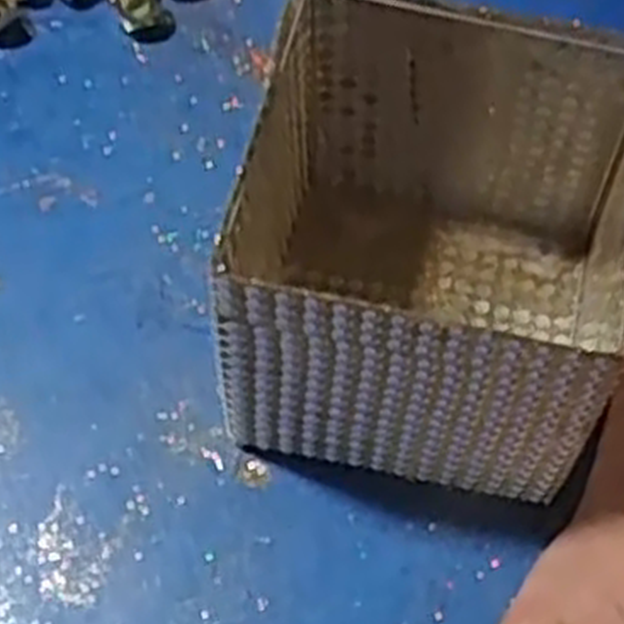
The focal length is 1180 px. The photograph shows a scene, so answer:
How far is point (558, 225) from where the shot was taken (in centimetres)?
62.9

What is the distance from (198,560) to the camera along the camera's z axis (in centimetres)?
53.1

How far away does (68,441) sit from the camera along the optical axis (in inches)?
22.24

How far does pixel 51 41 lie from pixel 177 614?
363 mm

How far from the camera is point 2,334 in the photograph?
0.599 m

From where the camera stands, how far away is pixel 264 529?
0.535 metres

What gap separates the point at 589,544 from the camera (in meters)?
0.504

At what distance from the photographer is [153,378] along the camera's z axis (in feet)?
1.921

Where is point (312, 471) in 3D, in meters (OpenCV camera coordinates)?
(0.000, 0.076, 0.556)

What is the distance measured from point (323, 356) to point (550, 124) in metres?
0.177

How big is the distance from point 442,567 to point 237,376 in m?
0.130

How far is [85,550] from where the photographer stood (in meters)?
0.536

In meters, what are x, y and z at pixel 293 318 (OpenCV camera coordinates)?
(-0.006, 0.003, 0.444)

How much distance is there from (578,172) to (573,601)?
0.695ft

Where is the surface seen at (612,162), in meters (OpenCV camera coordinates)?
(0.146, -0.073, 0.563)

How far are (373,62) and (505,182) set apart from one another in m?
0.102

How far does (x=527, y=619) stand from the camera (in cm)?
49.4
